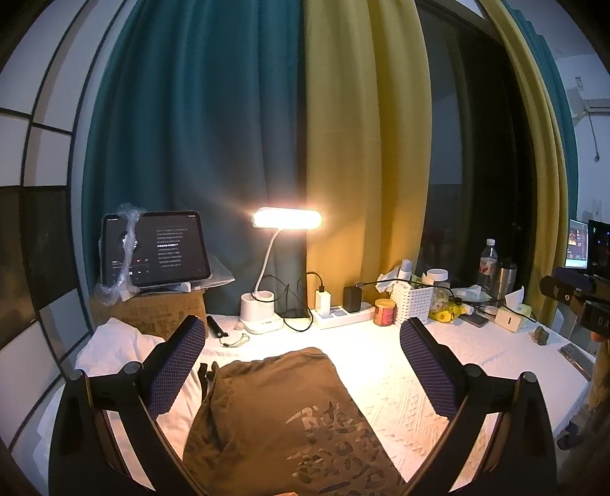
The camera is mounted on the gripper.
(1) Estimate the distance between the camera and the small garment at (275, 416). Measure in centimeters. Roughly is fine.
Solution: 29 centimetres.
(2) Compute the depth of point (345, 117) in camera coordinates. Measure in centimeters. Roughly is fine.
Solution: 48 centimetres.
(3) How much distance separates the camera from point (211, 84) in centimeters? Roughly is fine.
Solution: 42 centimetres.
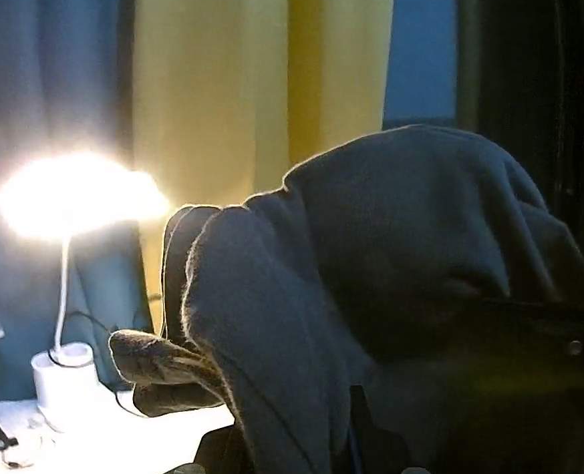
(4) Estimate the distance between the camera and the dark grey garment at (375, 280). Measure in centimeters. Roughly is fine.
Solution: 12 centimetres.
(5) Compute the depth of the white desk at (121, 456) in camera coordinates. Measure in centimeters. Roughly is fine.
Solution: 38 centimetres.
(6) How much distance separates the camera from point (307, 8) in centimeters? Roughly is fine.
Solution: 51 centimetres.
